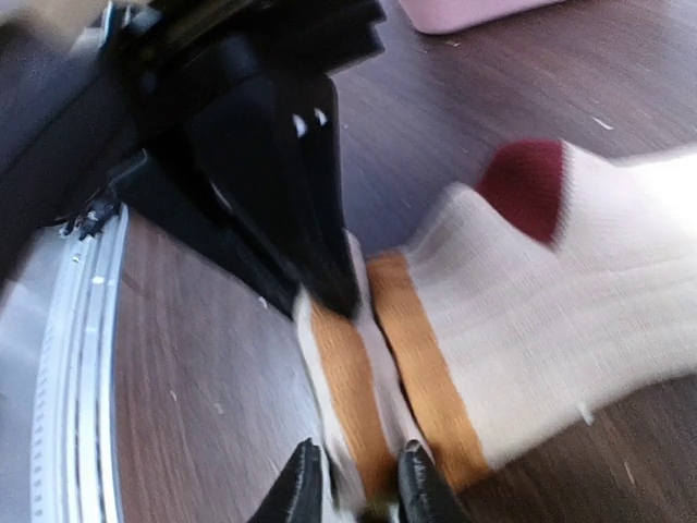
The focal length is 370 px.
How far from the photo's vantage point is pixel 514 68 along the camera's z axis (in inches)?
6.69

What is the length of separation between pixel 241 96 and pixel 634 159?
141 millimetres

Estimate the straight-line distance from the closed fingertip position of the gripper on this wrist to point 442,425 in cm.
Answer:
2.5

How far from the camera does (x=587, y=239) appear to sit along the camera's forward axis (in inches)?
4.08

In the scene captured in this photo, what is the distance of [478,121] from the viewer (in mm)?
160

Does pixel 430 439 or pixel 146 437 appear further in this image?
pixel 146 437

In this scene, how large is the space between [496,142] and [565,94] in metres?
0.048

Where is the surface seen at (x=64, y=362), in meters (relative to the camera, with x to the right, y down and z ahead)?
(-0.225, 0.080, 0.219)

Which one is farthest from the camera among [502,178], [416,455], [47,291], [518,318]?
[47,291]

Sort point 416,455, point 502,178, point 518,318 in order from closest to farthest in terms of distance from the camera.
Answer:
point 416,455, point 518,318, point 502,178

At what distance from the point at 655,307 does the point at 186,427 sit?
183mm

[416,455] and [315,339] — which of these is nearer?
[416,455]

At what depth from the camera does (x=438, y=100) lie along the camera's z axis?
0.181 meters

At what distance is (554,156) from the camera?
4.75 inches

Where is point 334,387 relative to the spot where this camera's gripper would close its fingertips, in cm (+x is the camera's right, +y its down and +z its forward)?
(-0.7, -2.1, 0.1)

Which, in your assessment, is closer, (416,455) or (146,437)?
(416,455)

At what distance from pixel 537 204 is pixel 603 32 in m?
0.149

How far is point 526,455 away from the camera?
0.085m

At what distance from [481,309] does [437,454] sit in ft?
0.152

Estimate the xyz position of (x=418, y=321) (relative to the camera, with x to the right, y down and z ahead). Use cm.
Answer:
(2.1, 2.0, 11.6)

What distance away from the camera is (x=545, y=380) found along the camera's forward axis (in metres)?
0.090

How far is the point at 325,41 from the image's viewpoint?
9.5cm

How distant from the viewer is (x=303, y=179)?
0.277 feet

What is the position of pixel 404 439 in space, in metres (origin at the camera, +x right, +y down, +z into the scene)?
(0.014, 0.049, 0.092)

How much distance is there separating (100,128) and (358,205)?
0.379ft

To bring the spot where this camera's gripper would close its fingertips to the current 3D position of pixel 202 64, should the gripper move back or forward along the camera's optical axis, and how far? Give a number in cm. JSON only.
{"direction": "back", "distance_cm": 2.8}

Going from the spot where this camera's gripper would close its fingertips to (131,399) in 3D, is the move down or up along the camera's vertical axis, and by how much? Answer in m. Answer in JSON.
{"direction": "down", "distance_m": 0.022}
